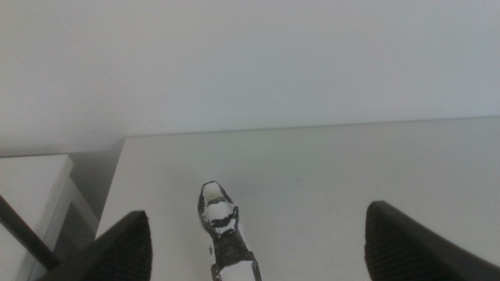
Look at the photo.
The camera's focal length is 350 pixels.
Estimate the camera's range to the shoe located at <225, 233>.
Seen from the camera, the shoe located at <225, 233> lies at a depth of 41.9 cm.
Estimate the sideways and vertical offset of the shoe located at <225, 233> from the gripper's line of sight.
For the TCP to aim directly at the shoe located at <225, 233>, the required in-plane correction is 3.2 cm left and 18.0 cm down.
